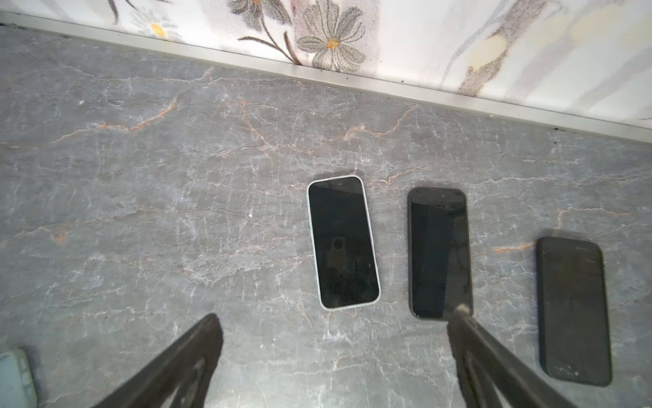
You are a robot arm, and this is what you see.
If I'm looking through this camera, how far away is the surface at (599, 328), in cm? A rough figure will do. It's about 27 centimeters away.
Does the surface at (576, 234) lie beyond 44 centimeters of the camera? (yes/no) no
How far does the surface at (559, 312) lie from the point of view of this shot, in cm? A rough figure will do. The depth is 27 centimeters.
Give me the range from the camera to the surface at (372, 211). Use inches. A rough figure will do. That's 12 inches.
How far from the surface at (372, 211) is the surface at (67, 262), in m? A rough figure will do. Around 0.39 meters.
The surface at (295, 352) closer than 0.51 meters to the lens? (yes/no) yes
